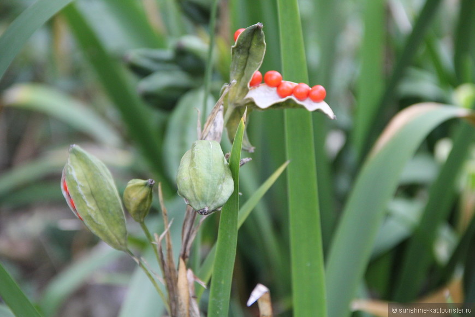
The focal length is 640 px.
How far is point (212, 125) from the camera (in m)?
0.297
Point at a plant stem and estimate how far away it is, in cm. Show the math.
Position in the image: (152, 244)
Edges: (142, 221), (164, 274)
Size in the image = √((164 - 142)² + (274 - 221)²) = 57 px
Actual size ≈ 2.7 cm
Distance = focal length · actual size / size in the image = 640 · 2.7 / 57 = 30.3 cm
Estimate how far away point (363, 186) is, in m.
0.425
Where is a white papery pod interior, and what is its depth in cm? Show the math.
Position in the image: (274, 99)
Edges: (248, 92), (334, 114)
Size in the image = √((334 - 248)² + (114 - 92)²) = 89 px
Actual size ≈ 4.1 cm
Distance = focal length · actual size / size in the image = 640 · 4.1 / 89 = 29.5 cm
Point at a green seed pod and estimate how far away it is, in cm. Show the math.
Position in the image: (94, 197)
Edges: (70, 148), (121, 250)
Size in the image = √((121 - 70)² + (250 - 148)²) = 114 px
Actual size ≈ 5.3 cm
Distance = focal length · actual size / size in the image = 640 · 5.3 / 114 = 29.8 cm
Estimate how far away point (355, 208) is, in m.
0.418
